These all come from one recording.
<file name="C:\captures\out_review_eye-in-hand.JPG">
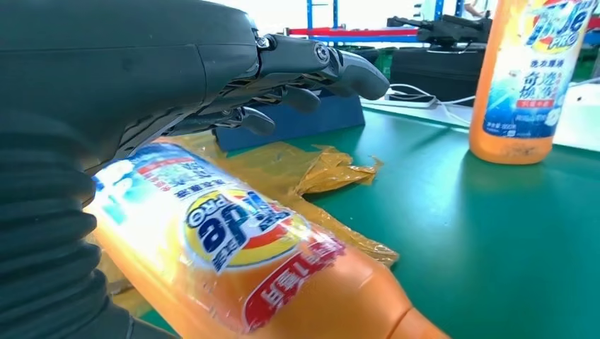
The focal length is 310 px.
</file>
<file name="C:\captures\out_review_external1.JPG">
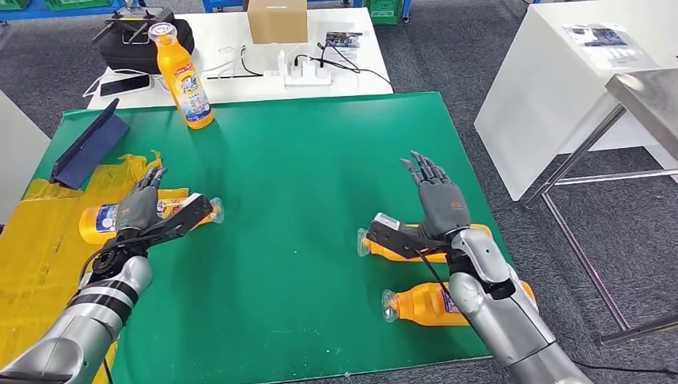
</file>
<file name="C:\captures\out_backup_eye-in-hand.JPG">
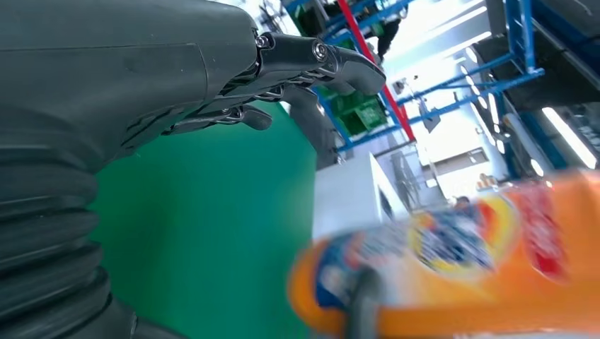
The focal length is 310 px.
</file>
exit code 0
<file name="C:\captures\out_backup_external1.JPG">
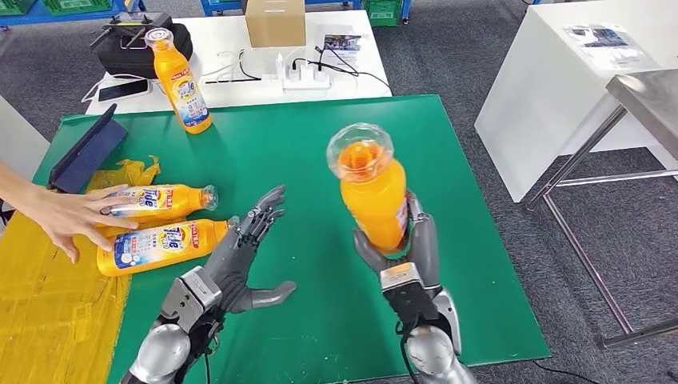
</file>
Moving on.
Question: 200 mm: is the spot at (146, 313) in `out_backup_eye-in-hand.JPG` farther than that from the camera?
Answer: Yes

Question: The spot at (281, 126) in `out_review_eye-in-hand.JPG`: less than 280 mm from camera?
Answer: No

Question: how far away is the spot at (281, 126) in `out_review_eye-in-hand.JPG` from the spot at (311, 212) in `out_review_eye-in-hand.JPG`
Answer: 224 mm

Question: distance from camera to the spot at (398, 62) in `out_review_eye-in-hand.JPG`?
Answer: 741 mm

